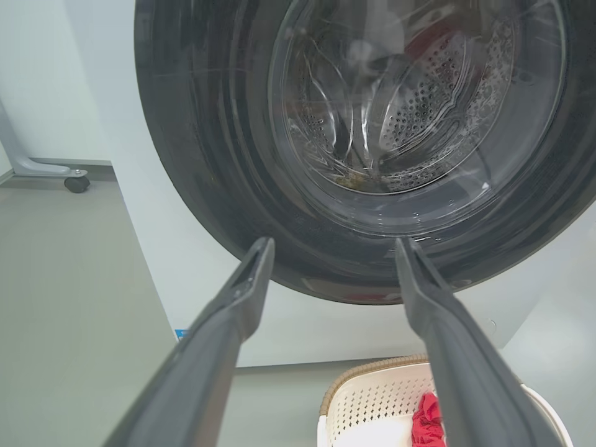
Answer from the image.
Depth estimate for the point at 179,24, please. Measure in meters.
Approximately 0.247 m.

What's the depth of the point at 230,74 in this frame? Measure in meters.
Approximately 0.279 m.

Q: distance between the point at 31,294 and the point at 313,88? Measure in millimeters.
Approximately 641 mm.

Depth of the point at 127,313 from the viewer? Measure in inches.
Approximately 23.0 in.

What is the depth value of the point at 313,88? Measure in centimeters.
Approximately 32.5 cm.

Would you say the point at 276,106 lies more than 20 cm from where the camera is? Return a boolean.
True

